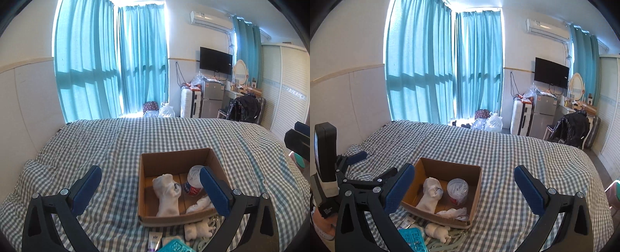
The picture puts the white wad at <199, 203> at a depth of 24.8 cm.
The bed at <116, 139> sits deeper in the scene than the sock at <168, 196>, by 25.5 cm.
Point <133, 58> is more remote from the camera than the box at <175, 186> by 161.4 cm.
In the depth comparison of point <118, 180> and point <166, 180>, the closer one is point <166, 180>.
Depth comparison of the jar at <194, 183> and point <84, 201>: the farther is the jar at <194, 183>.
From the box at <175, 186> to the sock at <168, 196> it is 3.5 cm.
Point <92, 38> has a depth from the camera of 90.7 cm.
Point <180, 149> sits 48.0 cm from the camera.
